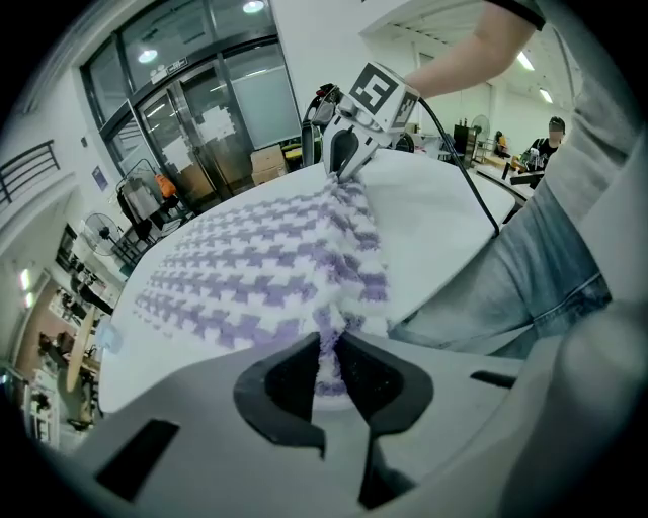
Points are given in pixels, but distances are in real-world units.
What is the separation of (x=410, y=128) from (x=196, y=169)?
4.23 metres

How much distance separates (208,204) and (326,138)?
3555 millimetres

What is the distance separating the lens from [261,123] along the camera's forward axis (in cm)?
201.8

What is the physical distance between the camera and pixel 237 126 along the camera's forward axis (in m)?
1.91

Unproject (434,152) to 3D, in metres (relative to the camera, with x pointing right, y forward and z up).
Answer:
(2.226, 2.378, 2.169)

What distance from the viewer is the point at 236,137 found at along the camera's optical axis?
2022mm

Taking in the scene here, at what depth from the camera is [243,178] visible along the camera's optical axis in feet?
8.47

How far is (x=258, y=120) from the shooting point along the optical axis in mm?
1965

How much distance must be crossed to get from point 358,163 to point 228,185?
3312 millimetres

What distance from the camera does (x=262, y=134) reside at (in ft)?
7.04

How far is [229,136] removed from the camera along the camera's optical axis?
6.436 ft

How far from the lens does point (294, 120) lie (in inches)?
84.33

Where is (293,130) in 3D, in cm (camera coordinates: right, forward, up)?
(-58.9, 224.5, 229.4)

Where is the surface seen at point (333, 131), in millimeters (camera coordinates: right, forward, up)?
(13, 217, 217)

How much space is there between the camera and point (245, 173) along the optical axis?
99.60 inches

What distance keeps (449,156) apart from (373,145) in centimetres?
434.9
